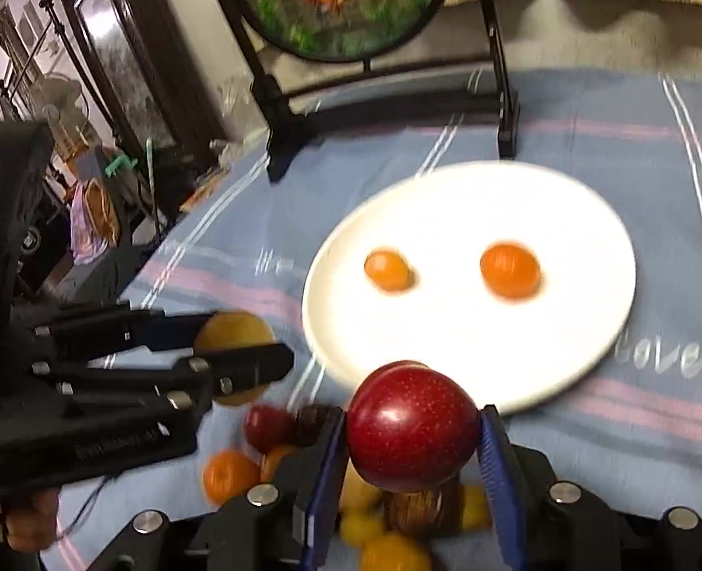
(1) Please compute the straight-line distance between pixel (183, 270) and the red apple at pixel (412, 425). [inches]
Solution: 18 inches
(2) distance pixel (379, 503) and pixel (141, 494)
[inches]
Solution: 9 inches
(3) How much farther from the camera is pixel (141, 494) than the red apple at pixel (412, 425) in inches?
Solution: 8 inches
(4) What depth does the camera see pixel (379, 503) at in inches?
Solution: 8 inches
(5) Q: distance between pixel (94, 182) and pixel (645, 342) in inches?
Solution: 86 inches
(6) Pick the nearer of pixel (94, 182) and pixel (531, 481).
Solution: Pixel (531, 481)
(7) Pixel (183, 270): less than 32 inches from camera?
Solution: Yep
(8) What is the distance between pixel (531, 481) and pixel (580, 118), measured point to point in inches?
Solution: 19 inches
